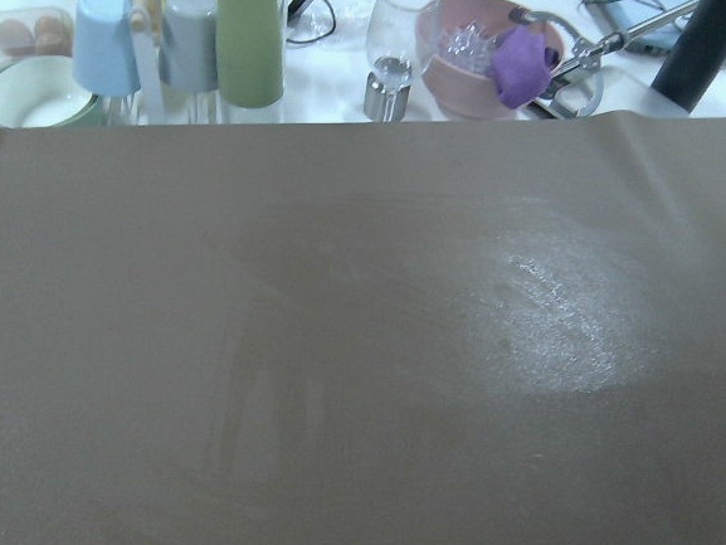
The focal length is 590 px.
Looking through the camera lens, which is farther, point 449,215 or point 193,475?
point 449,215

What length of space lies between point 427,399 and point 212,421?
0.15 m

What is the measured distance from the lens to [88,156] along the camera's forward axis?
50.2 cm

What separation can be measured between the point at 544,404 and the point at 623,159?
278 millimetres

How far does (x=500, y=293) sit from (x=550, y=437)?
0.385ft

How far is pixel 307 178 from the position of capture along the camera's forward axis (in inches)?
20.21

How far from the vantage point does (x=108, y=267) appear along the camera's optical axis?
0.45 metres

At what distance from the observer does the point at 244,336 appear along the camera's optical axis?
42.6 cm

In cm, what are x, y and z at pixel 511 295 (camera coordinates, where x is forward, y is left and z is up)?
(46.9, -11.9, -1.8)

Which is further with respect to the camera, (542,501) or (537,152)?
(537,152)

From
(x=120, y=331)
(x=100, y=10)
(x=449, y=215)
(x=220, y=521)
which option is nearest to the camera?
(x=220, y=521)

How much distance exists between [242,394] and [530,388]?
207mm

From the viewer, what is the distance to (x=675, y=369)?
447 mm

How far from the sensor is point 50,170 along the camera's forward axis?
490 mm

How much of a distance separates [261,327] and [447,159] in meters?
0.24

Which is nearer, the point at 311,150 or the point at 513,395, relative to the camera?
the point at 513,395

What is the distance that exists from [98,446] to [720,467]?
1.389 ft

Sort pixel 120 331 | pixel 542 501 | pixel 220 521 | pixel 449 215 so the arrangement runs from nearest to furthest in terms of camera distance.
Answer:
pixel 220 521
pixel 542 501
pixel 120 331
pixel 449 215

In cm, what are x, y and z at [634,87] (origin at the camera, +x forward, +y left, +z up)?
(71.4, -33.2, 22.6)

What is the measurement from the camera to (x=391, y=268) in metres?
0.47

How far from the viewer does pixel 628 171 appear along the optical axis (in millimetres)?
557

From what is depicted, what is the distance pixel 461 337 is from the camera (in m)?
0.44

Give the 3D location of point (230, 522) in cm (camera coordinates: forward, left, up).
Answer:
(35.8, 8.1, -15.4)
